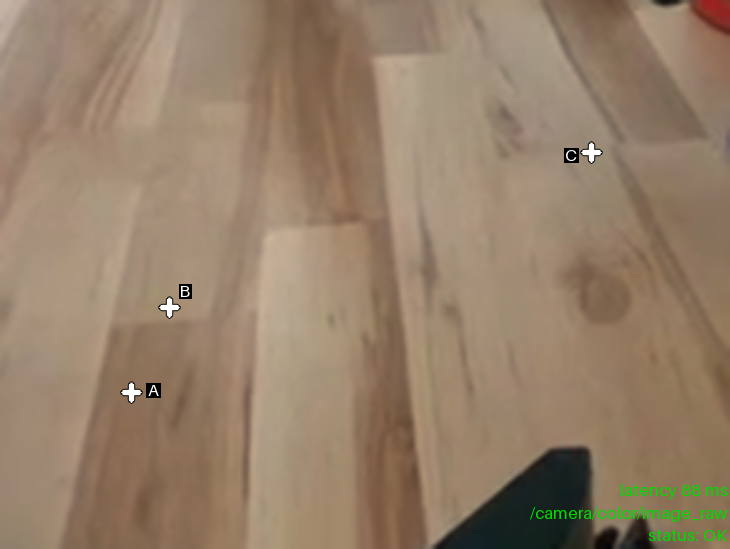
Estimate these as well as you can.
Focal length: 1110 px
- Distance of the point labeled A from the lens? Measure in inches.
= 13.6
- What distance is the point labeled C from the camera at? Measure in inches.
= 17.5
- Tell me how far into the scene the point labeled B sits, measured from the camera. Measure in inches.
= 15.0
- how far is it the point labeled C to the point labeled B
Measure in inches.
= 6.8
